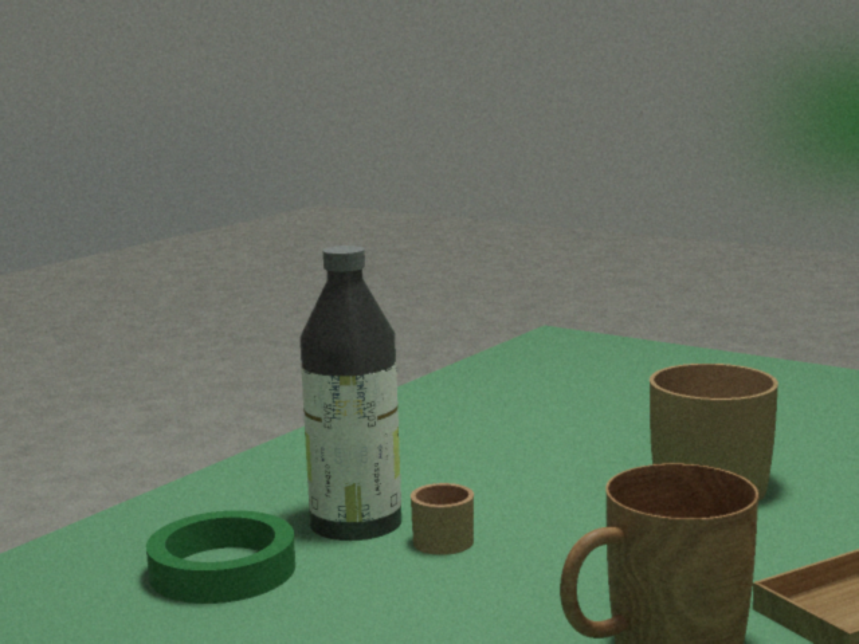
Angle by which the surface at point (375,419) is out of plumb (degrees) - 0 degrees
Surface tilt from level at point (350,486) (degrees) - 90 degrees
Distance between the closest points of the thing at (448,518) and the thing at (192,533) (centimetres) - 8.6 cm
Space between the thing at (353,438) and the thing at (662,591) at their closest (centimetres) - 20.8 cm
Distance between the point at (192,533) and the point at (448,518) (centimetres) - 18.5 cm
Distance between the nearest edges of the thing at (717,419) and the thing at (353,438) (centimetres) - 19.9 cm
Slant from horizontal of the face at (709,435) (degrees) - 89 degrees
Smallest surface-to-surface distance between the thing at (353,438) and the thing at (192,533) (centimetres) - 3.3 cm
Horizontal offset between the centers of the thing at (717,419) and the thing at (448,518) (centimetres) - 23.1 cm
